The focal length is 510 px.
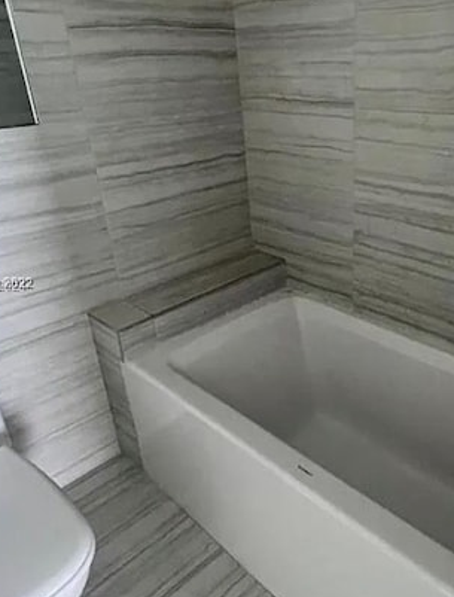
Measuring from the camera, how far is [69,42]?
1.50 meters

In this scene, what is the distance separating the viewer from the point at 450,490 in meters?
1.52

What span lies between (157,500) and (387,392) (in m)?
0.85

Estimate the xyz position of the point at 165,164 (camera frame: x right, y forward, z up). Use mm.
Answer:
(-188, 1773, 456)

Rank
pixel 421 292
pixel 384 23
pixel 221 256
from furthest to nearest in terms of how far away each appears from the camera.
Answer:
pixel 221 256
pixel 421 292
pixel 384 23

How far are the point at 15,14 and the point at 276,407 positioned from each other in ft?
4.63

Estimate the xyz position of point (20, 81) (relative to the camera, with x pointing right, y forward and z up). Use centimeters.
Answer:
(-54, 147, 59)

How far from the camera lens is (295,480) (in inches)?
45.0

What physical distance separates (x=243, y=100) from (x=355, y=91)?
507 mm

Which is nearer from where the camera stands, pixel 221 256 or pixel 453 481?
pixel 453 481

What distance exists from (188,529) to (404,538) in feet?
2.81

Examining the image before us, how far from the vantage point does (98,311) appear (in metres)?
1.76

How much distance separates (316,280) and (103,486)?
3.40ft

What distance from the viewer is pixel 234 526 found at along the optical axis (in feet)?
4.77

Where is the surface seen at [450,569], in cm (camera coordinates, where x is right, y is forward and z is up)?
(42, 90, -50)

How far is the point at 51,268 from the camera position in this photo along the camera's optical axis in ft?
5.44

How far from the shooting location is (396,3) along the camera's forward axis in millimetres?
1287

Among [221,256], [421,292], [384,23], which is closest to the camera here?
[384,23]

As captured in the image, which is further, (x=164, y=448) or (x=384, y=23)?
(x=164, y=448)

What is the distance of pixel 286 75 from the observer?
168 cm

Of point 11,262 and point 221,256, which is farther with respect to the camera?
point 221,256

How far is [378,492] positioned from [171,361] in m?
0.78

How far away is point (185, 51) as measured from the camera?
170cm
